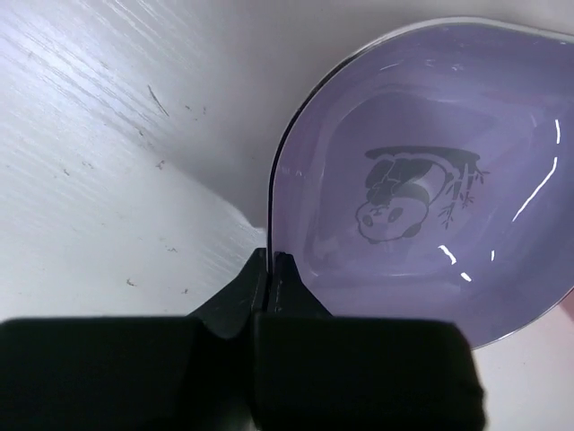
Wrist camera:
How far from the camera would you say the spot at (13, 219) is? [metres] I'd say 0.139 metres.
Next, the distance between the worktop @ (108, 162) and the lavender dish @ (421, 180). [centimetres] 12.4 centimetres or so.
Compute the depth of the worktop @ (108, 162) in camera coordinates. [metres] 0.129 metres.
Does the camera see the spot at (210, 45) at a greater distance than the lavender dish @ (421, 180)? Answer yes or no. no
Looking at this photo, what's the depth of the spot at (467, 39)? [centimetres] 11.5 centimetres or so.
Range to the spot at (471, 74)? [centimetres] Roughly 12.2 centimetres from the viewpoint.
